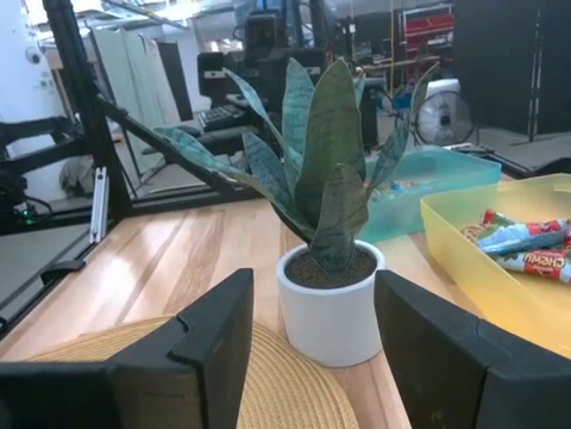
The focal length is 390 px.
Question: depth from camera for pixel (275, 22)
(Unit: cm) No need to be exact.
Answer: About 56 cm

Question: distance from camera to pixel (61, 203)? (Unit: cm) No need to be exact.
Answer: About 89 cm

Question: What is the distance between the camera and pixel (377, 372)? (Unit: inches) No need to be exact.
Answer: About 12 in

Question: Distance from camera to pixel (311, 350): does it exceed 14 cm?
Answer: Yes

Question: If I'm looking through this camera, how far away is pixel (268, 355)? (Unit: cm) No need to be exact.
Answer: About 34 cm

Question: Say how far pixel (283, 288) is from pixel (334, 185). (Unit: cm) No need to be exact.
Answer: About 12 cm

